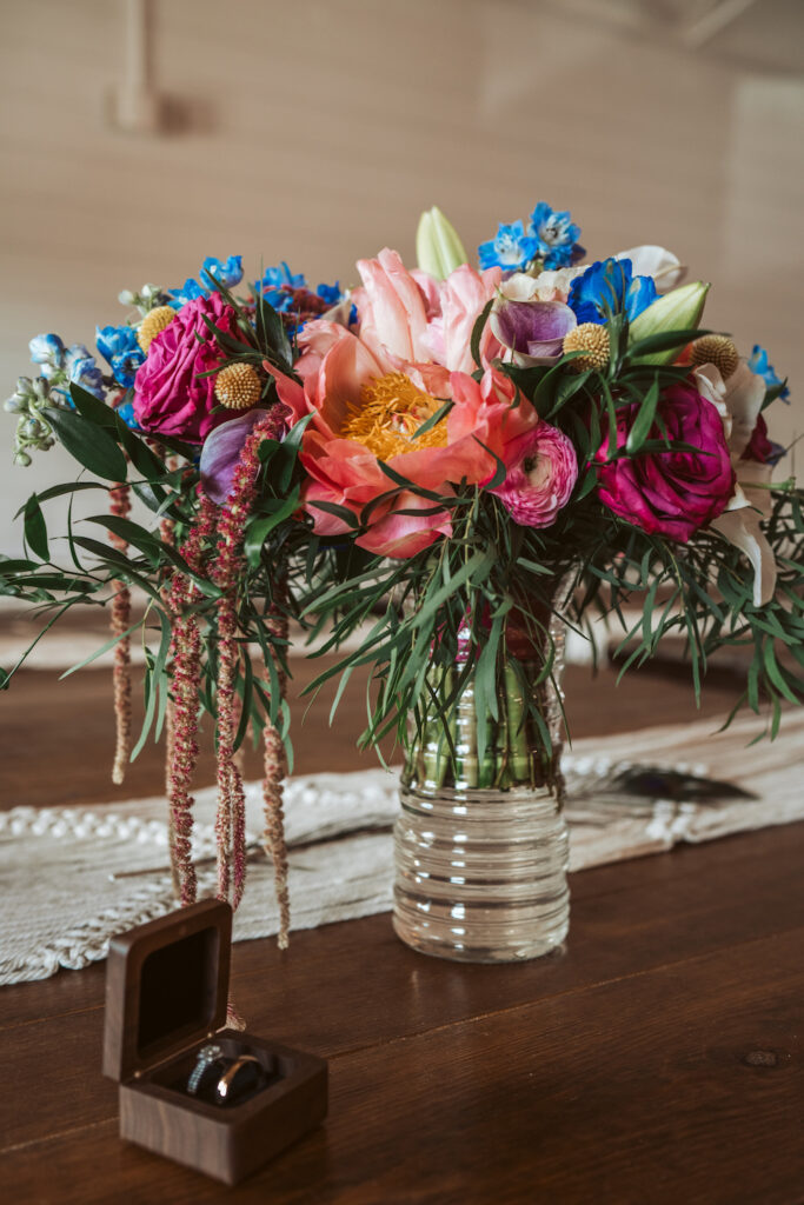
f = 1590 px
**Question:** How wide do my fingers need to spread to hold the magenta rose @ (670, 473)?
a: 1.8 centimetres
b: 12.8 centimetres
c: 6.6 centimetres
d: 3.4 centimetres
**Answer:** c: 6.6 centimetres

**Question:** Which is bigger, really: the ribbed glass vase @ (486, 831) or the dangling flower strand @ (230, 656)?
a: the dangling flower strand
b: the ribbed glass vase
**Answer:** a: the dangling flower strand

**Question:** The ribbed glass vase @ (486, 831) less wide than 16 centimetres?
a: Yes
b: No
**Answer:** a: Yes

**Question:** In three-dimensional space, how far apart are the magenta rose @ (670, 473) and the ribbed glass vase @ (486, 831)?
a: 38.3 centimetres
b: 23.1 centimetres
c: 14.0 centimetres
d: 8.4 centimetres
**Answer:** b: 23.1 centimetres

**Question:** ok so the magenta rose @ (670, 473) and the ribbed glass vase @ (486, 831), which one is further away from the camera in this shot
a: the magenta rose
b: the ribbed glass vase
**Answer:** b: the ribbed glass vase

**Question:** Depth estimate for the dangling flower strand @ (230, 656), please.
a: 40.6 centimetres
b: 74.8 centimetres
**Answer:** b: 74.8 centimetres

